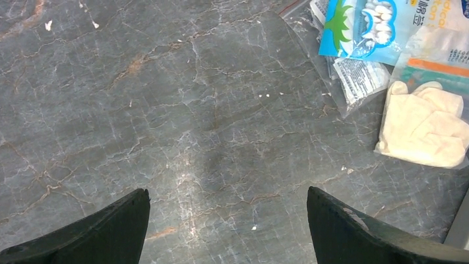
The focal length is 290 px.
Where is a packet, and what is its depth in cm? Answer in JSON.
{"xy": [444, 74], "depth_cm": 26.4}
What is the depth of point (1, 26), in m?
0.284
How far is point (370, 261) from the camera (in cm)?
8.1
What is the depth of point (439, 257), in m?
0.061
